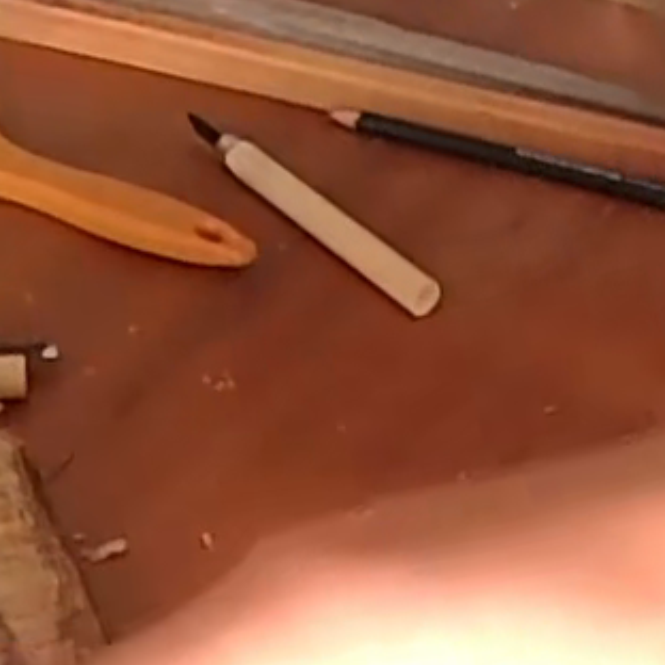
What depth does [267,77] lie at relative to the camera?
515mm

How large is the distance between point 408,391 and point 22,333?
0.117m

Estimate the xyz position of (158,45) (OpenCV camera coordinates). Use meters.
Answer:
(-0.068, -0.113, 0.522)

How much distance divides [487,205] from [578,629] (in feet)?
1.056

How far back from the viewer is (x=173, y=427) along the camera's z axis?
37.5cm

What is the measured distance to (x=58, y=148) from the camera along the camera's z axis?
51.4cm

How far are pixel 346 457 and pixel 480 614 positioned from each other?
20.6 cm

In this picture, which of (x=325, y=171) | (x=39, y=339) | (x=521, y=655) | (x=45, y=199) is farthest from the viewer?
(x=325, y=171)

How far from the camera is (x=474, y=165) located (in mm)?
492

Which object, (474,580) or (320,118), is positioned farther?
(320,118)

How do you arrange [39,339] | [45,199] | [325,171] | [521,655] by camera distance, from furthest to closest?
1. [325,171]
2. [45,199]
3. [39,339]
4. [521,655]

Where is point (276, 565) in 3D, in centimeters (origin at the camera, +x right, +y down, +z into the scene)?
(-0.7, 2.9, 16.8)

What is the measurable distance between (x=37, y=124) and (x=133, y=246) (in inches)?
4.42

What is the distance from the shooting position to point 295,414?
15.03 inches

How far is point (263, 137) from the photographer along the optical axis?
516mm

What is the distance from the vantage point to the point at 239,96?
0.521 metres

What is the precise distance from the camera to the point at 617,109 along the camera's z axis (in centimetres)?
49.3

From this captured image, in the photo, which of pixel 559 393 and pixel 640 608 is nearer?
pixel 640 608

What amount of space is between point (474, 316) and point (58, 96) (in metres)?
0.211

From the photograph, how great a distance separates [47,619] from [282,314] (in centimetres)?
16.4

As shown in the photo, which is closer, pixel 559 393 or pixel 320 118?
pixel 559 393

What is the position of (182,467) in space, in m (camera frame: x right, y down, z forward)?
(-0.040, 0.036, 0.364)

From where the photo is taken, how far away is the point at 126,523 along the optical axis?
34.4 cm
